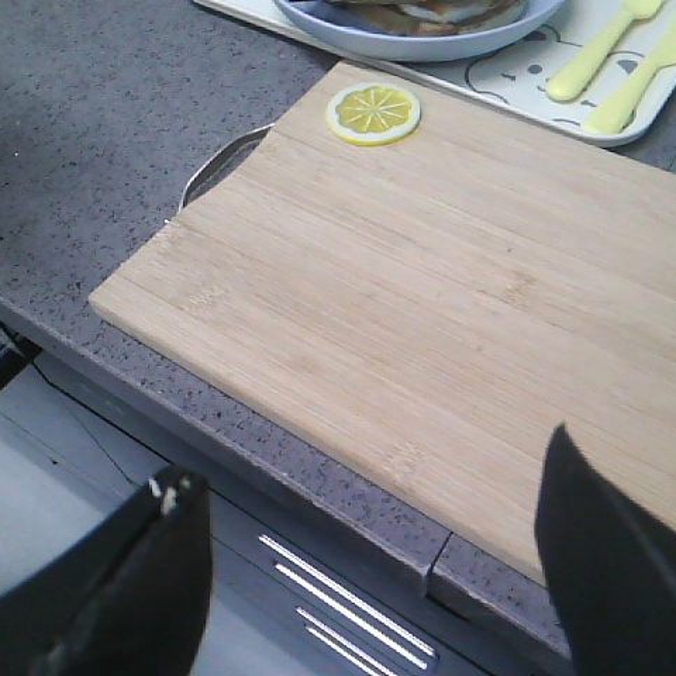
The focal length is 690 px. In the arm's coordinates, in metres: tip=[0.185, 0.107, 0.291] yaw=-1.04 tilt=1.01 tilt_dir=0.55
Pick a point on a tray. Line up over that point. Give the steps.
Tray: pixel (589, 106)
Spot straight below the gripper: below the image
Offset right in the image ≈ 0.140 m
Offset up in the image ≈ 0.334 m
Image right, in the arm's axes = (cos(yaw), sin(yaw)) = (cos(-1.04), sin(-1.04)) = (0.506, -0.862)
Image up, in the arm's axes = (-sin(yaw), cos(yaw)) = (0.862, 0.506)
Move = offset right · image right + offset up · image up = 0.140 · (0.506, -0.862) + 0.334 · (0.862, 0.506) = (0.359, 0.048) m
Goal = tip + move = (0.185, 0.107) + (0.359, 0.048) = (0.544, 0.155) m
Distance to move = √(0.359² + 0.048²) = 0.362 m
Lined up before moving (within 0.02 m)? 0.362 ≥ 0.02, so no
